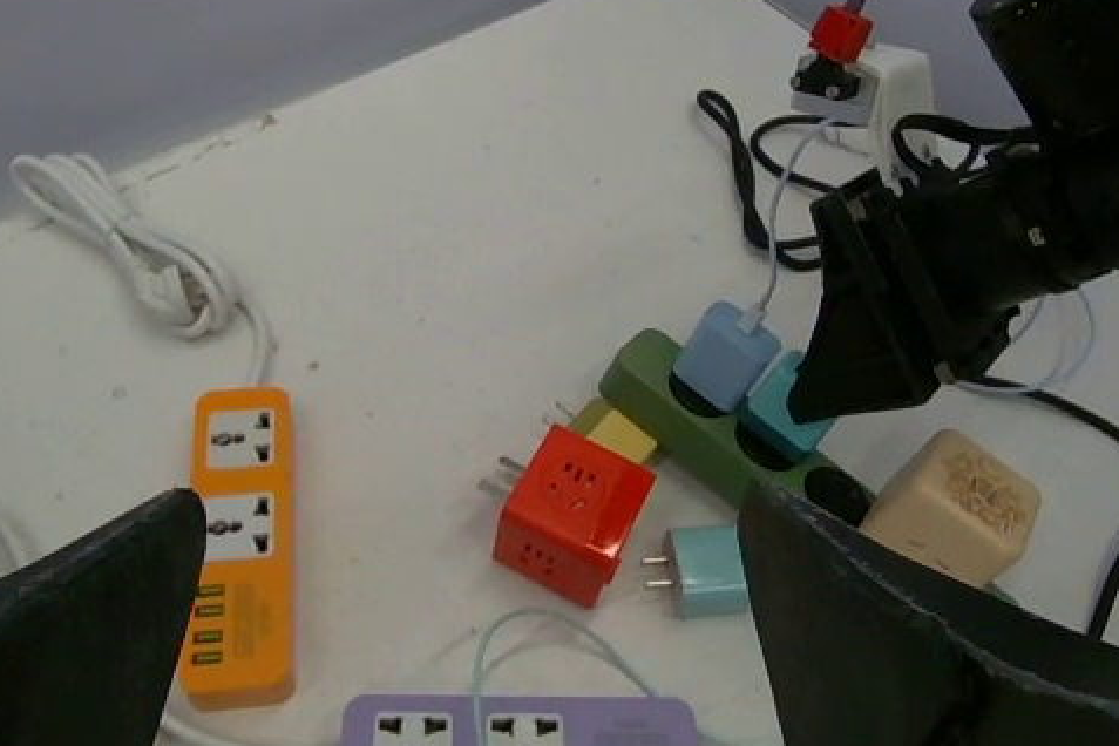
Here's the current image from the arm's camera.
To reach the red cube socket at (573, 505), the beige cube adapter would have to move horizontally in the image, toward the left.
If the teal plug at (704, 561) were picked up and set down at the beige cube adapter, it would have traveled across the image to the right.
Horizontal move in the image needed to bring the orange power strip to the teal plug: right.
In image terms, the vertical direction the red cube socket must move to reach the orange power strip is down.
Sliding the beige cube adapter over to the orange power strip would move it in the image in this vertical direction: down.
